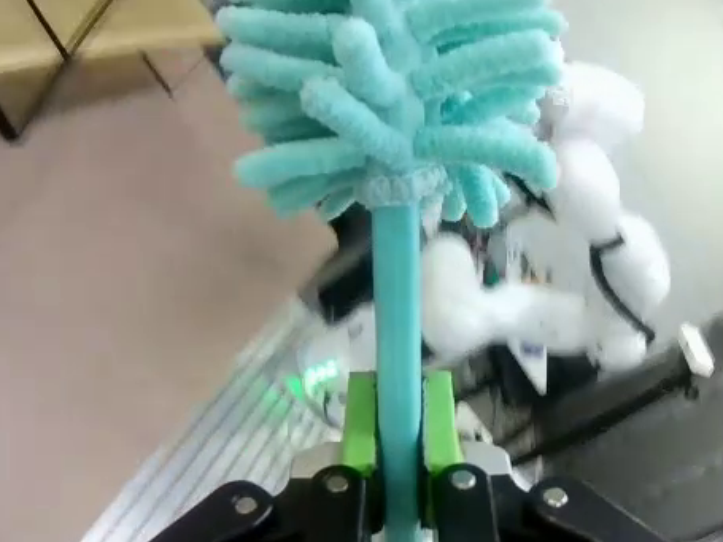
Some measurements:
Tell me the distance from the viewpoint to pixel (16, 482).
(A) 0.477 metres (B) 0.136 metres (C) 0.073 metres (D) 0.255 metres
A
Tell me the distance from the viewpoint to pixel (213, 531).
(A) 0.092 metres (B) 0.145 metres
A
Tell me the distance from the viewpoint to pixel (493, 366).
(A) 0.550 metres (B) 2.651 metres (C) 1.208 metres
B
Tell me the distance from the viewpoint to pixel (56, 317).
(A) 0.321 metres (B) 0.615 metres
B
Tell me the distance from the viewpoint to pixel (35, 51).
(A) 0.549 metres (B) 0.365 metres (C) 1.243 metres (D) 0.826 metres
A
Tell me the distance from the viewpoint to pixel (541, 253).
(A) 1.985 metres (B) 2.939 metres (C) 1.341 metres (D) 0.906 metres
B
